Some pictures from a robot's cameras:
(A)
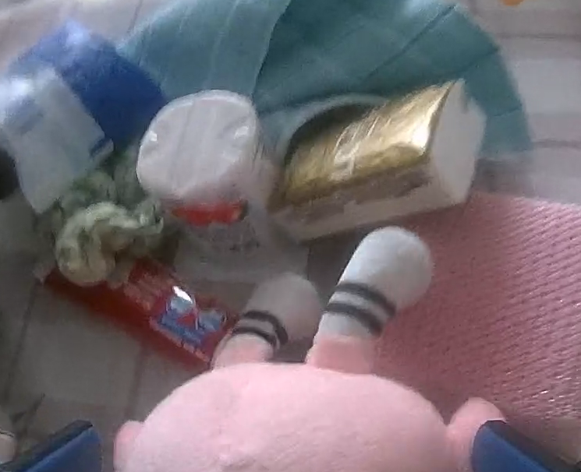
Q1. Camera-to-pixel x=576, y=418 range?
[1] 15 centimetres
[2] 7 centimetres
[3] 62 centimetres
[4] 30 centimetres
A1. [1]

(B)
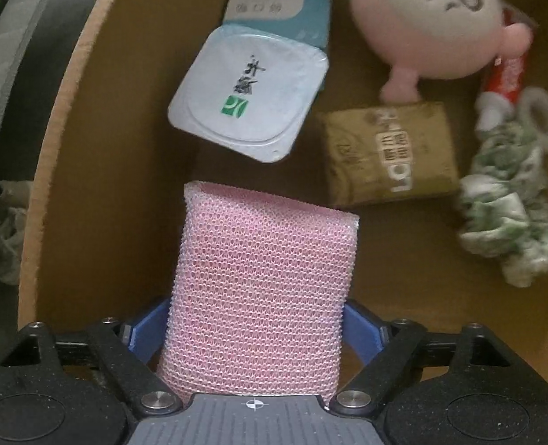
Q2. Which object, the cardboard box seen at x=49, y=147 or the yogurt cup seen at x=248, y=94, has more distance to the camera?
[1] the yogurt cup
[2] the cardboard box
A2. [1]

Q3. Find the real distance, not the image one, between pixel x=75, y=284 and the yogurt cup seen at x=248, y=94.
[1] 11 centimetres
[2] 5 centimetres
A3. [1]

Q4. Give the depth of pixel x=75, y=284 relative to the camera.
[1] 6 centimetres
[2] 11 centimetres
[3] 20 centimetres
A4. [2]

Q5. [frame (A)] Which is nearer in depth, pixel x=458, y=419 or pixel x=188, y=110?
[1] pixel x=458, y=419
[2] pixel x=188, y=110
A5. [1]

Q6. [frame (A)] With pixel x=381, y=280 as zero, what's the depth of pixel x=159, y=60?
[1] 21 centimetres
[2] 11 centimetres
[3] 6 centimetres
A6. [2]

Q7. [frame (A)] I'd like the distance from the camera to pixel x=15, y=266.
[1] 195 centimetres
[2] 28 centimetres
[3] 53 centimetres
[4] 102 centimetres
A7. [2]

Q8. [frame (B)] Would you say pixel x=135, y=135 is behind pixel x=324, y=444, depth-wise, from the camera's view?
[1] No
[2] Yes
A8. [2]

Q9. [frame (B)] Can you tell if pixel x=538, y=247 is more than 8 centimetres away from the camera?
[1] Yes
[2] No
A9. [1]

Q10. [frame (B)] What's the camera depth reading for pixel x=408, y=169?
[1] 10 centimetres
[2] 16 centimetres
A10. [2]

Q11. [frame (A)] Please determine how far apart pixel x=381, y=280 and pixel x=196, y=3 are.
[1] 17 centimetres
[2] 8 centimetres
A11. [1]

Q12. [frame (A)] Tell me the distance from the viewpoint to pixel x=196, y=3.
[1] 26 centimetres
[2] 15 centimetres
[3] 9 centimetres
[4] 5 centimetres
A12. [1]

